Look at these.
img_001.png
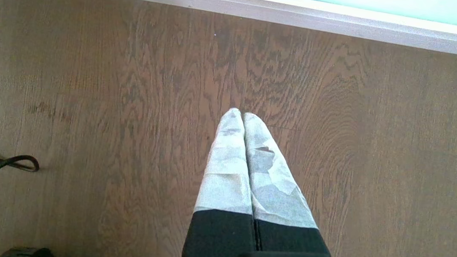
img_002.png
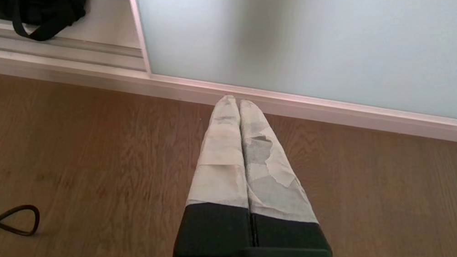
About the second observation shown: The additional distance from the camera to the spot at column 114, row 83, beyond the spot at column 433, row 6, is 0.270 m.
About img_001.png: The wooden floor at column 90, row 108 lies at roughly 0.552 m from the camera.
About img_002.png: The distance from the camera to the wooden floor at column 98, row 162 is 0.686 m.
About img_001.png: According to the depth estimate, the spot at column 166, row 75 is 0.565 m from the camera.
